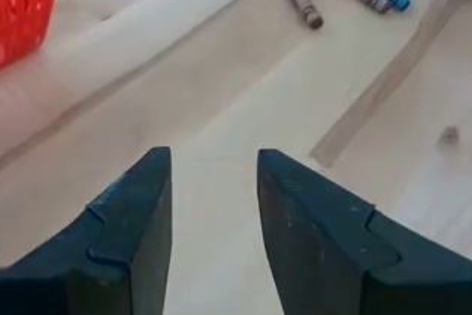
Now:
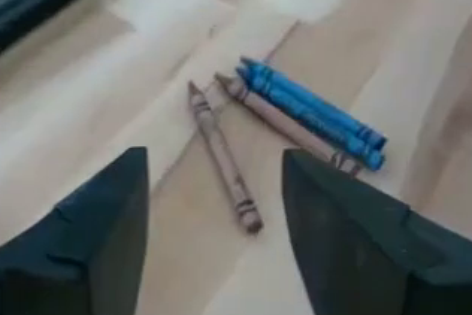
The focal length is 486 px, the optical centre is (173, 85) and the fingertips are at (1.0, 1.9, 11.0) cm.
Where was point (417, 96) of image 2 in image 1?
out of view
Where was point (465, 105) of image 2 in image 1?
out of view
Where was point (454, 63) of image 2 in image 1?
out of view
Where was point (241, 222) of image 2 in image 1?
[305, 20]
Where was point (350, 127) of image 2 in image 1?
out of view
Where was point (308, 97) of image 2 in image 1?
out of view
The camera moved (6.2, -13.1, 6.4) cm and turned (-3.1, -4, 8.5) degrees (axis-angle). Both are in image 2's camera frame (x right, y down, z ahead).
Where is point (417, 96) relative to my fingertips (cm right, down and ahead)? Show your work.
Same point in image 1: out of view, so can't triangulate
Depth ≈ 26.8 cm
Right of the camera = (x - centre x) × depth / focal length = (417 - 173) × 26.8 / 486 = 13.5 cm
Down from the camera = (y - centre y) × depth / focal length = (96 - 85) × 26.8 / 486 = 0.6 cm
Offset = (right, down, depth) - fingertips = (13.5, 0.6, 26.8) - (1.0, 1.9, 11.0) = (12.5, -1.3, 15.8) cm
Is that point where the fingertips would close? no
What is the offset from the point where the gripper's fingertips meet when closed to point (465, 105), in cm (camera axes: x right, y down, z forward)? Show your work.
Same point in image 1: out of view, so can't triangulate
Depth ≈ 26.4 cm
Right of the camera ≈ 16.1 cm
Down from the camera ≈ 1.1 cm
Offset = (right, down, depth) - fingertips = (16.1, 1.1, 26.4) - (1.0, 1.9, 11.0) = (15.1, -0.8, 15.4) cm
Is that point where the fingertips would close? no
